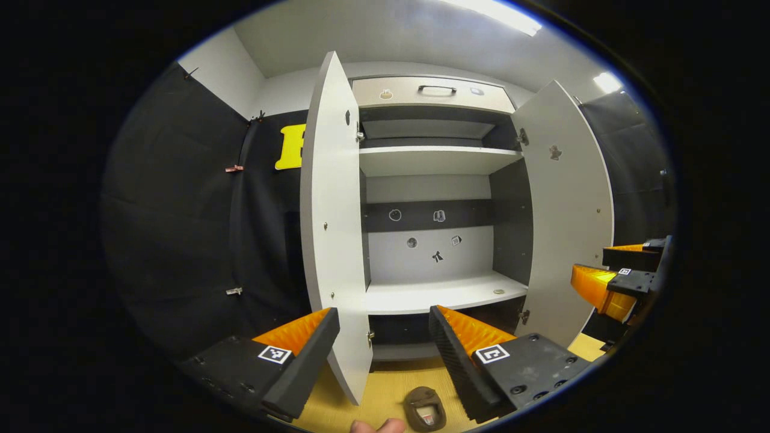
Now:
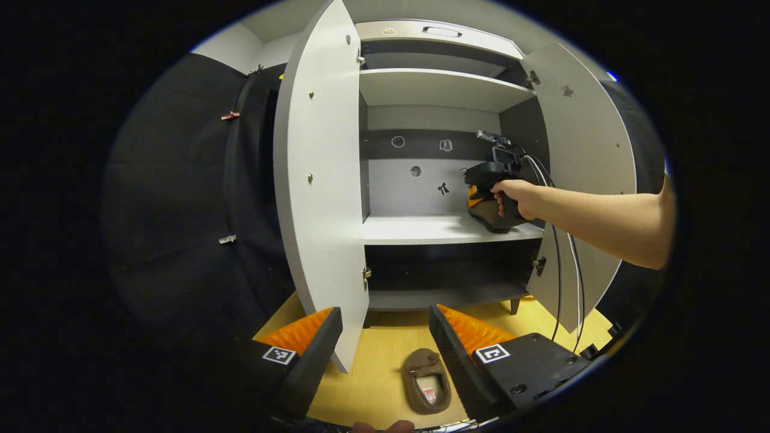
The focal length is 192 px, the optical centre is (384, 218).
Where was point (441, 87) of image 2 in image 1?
[434, 162]
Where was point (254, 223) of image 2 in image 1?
[260, 279]
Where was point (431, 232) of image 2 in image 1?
[427, 299]
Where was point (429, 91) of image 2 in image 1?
[423, 165]
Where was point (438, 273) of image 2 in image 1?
hidden
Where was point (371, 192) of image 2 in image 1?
[371, 264]
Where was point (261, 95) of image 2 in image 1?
[263, 151]
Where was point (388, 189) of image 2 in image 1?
[387, 261]
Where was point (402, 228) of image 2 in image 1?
[401, 298]
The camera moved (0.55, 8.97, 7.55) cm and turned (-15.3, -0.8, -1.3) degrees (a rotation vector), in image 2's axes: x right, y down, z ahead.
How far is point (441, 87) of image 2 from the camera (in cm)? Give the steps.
In image 1: (434, 162)
Lens distortion: too large to triangulate
Depth ≈ 40.9 cm
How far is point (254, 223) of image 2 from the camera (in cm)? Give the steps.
In image 1: (260, 279)
Lens distortion: too large to triangulate
Depth ≈ 81.0 cm
